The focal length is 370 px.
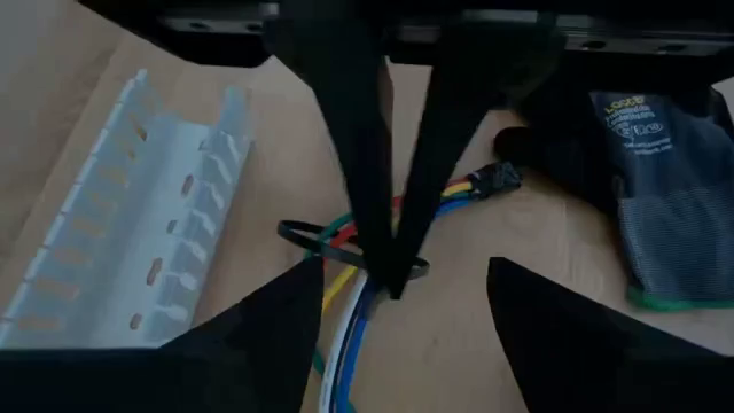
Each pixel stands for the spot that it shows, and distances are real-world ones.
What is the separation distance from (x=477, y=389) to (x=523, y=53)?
17.4cm

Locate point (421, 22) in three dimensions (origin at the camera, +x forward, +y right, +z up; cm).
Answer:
(10.4, 1.4, 5.2)

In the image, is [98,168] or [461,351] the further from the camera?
[461,351]

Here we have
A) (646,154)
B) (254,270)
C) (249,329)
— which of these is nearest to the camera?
(249,329)

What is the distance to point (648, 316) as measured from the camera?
0.229 m

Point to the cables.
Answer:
(353, 301)

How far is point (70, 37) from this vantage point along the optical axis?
0.763 ft

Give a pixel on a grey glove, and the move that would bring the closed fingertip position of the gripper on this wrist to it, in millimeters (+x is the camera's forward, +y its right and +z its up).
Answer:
(664,218), offset (120, 172, 12)

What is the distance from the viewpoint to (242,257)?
0.204m

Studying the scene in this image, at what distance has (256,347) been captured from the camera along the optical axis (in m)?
0.060

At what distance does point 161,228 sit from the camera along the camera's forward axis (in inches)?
7.89

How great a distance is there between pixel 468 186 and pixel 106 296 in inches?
8.20

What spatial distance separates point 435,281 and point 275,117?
0.141 metres

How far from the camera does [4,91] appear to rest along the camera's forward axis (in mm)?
215

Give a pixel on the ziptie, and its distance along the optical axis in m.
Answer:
(306,240), 0.203 m

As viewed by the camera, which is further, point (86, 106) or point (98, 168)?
point (86, 106)

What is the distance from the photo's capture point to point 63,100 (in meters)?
0.218

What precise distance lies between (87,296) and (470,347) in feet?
0.648

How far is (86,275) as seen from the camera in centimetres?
17.5

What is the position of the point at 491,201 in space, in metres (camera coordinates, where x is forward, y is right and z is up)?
(0.240, 0.078, 0.004)
